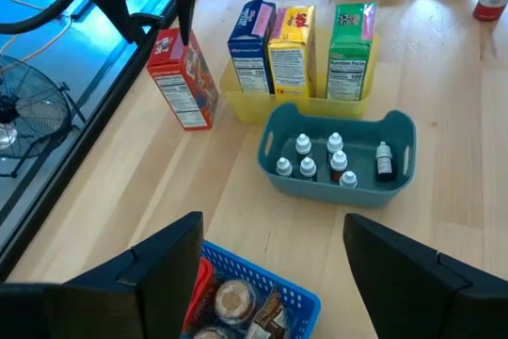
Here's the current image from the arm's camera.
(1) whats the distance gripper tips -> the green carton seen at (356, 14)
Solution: 29.3 centimetres
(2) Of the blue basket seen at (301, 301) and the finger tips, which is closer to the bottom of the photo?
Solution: the blue basket seen at (301, 301)
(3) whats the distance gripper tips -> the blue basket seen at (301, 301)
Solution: 18.4 centimetres
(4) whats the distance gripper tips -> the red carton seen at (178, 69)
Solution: 29.1 centimetres
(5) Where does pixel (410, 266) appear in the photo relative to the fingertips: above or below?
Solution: below
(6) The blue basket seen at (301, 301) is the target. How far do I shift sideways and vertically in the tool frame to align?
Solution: right 3.9 centimetres, then down 14.0 centimetres
